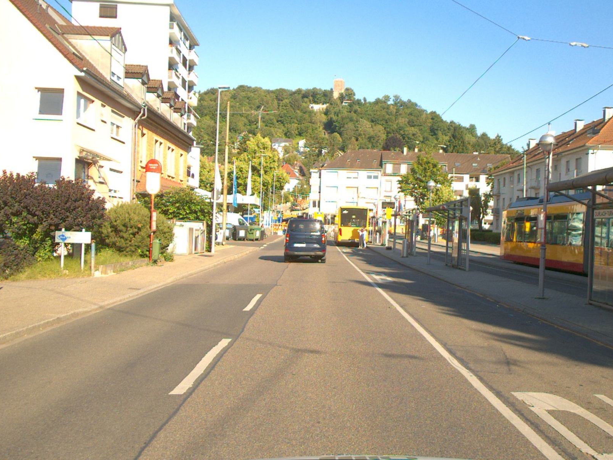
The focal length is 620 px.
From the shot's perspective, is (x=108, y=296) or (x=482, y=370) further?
(x=108, y=296)

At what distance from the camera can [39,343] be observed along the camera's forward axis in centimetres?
867

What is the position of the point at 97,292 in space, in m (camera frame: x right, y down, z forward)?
(-4.85, 1.38, 14.66)

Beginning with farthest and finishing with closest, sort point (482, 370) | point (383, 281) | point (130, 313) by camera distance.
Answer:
1. point (383, 281)
2. point (130, 313)
3. point (482, 370)

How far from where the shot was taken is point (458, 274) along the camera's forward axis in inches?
855

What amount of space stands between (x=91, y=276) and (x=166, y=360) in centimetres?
1130

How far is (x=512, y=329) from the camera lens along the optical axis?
1012cm

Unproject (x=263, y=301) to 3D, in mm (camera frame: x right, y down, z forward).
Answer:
(-951, 1483, 13635)

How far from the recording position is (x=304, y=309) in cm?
1207

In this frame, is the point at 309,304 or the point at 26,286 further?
the point at 26,286

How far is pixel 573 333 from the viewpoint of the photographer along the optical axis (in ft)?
32.4

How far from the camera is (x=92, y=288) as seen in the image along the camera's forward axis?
15.3m

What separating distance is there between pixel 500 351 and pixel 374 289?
839cm

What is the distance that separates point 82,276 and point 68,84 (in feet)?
37.8

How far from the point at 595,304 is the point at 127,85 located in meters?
29.8

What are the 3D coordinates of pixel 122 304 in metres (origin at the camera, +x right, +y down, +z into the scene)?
(-3.76, 1.46, 12.87)

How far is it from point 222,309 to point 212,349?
4.00 metres

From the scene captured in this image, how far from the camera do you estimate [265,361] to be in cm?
742

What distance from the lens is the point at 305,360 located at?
738 centimetres

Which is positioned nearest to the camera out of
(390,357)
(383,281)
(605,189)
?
(390,357)

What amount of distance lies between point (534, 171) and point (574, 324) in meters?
71.8

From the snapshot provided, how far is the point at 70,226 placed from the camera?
18.5 m

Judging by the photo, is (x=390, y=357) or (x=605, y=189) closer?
(x=390, y=357)
